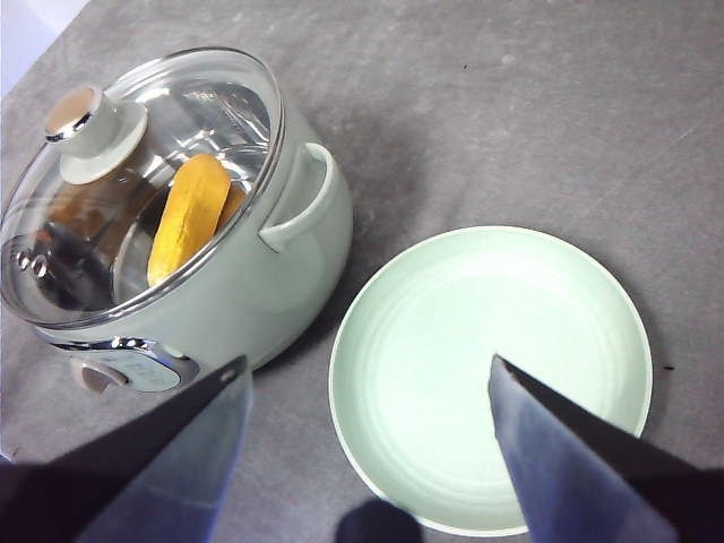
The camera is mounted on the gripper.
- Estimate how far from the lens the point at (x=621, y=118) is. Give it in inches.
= 15.9
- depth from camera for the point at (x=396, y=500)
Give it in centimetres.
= 30.7
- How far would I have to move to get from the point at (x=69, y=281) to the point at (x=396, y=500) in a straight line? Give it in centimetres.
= 29.9
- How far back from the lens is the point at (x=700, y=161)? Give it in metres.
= 0.361
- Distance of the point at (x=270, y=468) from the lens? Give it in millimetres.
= 368
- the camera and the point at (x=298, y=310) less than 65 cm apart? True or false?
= true
